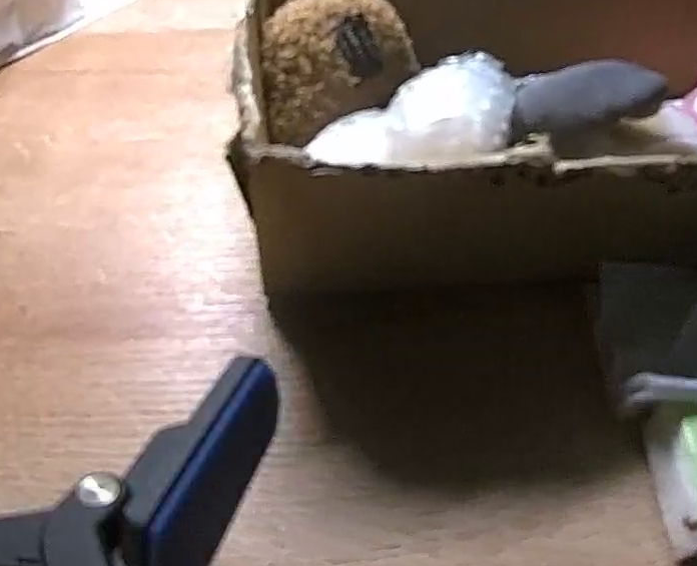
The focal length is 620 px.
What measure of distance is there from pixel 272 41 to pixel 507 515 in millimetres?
170

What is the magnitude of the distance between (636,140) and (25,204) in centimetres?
22.7

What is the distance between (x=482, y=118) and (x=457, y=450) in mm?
94

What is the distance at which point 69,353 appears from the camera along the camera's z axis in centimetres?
18.1

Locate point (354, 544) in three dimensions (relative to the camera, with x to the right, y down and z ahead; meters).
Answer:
(-0.001, 0.070, 0.154)

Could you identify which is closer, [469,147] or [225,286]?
[469,147]

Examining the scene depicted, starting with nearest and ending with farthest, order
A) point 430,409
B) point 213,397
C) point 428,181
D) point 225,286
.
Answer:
1. point 213,397
2. point 428,181
3. point 430,409
4. point 225,286

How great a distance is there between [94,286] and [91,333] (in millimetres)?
18

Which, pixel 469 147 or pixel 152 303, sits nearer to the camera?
pixel 469 147

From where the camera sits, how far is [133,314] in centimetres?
19.2

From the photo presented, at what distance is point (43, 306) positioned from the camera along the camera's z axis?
19.0cm

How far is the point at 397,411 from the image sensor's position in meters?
0.18

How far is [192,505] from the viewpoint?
0.09 m

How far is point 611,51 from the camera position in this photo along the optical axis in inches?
10.10

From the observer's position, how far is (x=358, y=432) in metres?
0.17

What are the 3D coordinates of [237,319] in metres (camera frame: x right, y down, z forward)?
(-0.035, 0.012, 0.194)

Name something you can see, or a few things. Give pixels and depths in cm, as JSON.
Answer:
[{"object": "grey plush", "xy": [588, 98], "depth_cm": 18.0}, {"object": "cardboard box", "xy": [543, 213], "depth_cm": 16.4}, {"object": "brown plush", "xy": [332, 53], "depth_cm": 20.6}]

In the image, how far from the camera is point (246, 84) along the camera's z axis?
15.8 cm
